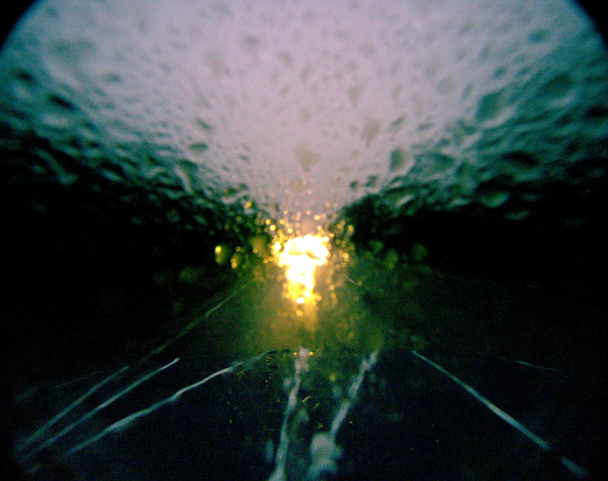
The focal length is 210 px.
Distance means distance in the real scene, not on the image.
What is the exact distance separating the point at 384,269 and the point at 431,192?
1705 centimetres

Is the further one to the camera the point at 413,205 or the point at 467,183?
the point at 413,205

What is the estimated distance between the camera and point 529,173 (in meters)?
12.1

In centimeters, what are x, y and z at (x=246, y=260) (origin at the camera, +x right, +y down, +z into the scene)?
(-751, 224, 2732)

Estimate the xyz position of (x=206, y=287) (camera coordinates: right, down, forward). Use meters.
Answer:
(-3.94, 1.77, 8.54)

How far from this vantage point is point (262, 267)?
1383 cm

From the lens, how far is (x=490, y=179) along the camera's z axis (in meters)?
15.1

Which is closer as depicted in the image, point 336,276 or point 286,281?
point 286,281

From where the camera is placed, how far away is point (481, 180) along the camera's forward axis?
650 inches

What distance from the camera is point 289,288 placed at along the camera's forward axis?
7.40m

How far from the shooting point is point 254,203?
69492 mm

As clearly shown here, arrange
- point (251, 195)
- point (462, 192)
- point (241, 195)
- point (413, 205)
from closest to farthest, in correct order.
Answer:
point (462, 192) < point (413, 205) < point (241, 195) < point (251, 195)

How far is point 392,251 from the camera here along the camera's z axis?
22491 mm

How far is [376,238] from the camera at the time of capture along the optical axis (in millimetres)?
31851

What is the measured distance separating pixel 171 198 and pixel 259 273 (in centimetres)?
689

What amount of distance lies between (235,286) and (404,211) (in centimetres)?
2830

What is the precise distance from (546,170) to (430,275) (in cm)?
960

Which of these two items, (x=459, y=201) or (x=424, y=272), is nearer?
(x=424, y=272)

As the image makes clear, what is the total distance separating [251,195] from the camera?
225 feet

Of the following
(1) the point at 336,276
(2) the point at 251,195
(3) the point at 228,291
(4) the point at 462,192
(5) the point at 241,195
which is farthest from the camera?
(2) the point at 251,195

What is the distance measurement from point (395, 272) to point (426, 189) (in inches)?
731

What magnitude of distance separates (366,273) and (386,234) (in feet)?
66.6

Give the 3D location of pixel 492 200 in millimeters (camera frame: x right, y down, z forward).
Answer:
(10778, -2448, 12284)
